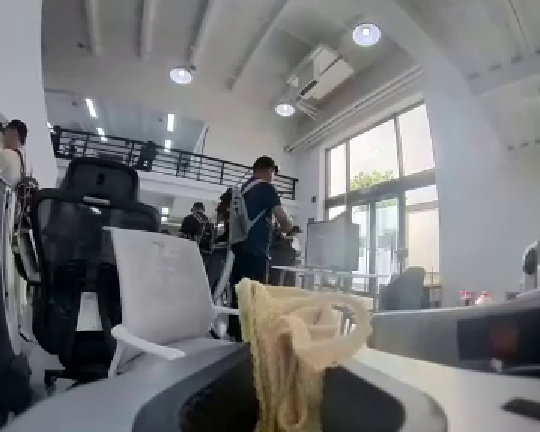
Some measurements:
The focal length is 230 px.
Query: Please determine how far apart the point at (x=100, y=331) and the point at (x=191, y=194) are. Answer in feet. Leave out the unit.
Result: 17.6
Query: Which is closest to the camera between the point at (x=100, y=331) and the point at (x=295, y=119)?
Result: point at (x=100, y=331)
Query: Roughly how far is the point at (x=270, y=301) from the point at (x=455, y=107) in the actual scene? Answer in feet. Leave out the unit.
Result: 15.9
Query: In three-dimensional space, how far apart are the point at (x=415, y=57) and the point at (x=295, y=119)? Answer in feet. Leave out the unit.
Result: 20.0
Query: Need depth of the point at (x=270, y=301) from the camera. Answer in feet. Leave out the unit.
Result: 0.3
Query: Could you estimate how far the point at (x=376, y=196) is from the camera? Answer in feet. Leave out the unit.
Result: 16.3
